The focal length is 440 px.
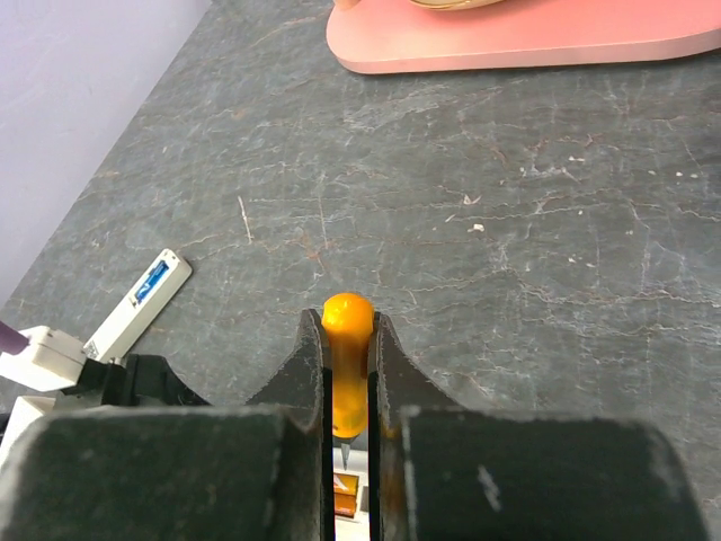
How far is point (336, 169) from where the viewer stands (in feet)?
1.29

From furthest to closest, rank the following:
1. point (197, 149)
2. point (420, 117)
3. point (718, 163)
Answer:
point (197, 149) > point (420, 117) > point (718, 163)

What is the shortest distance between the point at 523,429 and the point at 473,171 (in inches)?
12.15

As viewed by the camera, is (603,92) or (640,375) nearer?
(640,375)

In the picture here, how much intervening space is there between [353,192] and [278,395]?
298 millimetres

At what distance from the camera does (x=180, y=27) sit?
76.4 cm

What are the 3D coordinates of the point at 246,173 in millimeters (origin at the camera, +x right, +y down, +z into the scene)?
(-118, -103, 461)

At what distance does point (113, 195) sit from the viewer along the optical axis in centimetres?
58.7

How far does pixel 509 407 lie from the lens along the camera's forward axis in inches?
9.48

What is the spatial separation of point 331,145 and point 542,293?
241mm

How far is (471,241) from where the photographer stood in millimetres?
298

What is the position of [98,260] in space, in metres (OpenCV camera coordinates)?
(-0.314, -0.012, 0.528)

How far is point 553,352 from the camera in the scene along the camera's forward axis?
9.55 inches

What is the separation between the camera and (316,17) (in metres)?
0.54

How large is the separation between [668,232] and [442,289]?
13.1 cm

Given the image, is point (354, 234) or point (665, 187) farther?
point (354, 234)

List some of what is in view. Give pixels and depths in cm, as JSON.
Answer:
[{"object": "orange-handled screwdriver", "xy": [347, 361], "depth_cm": 13.0}, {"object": "orange battery", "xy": [345, 496], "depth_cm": 24.1}]

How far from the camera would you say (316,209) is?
38.5cm
